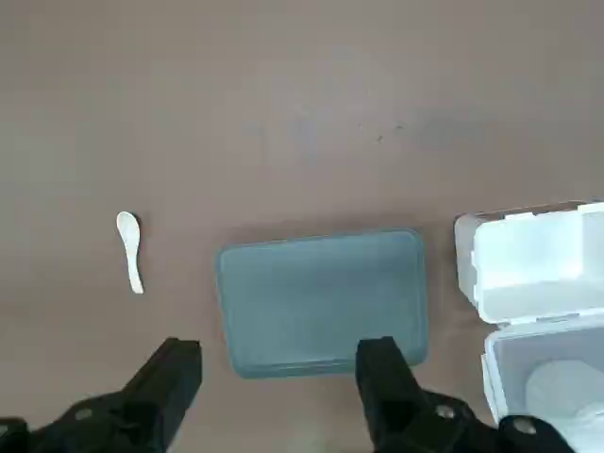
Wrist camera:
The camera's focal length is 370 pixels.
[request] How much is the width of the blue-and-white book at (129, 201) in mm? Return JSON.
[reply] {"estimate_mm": null}
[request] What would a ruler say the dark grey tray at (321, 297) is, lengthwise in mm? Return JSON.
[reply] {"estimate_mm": 355}
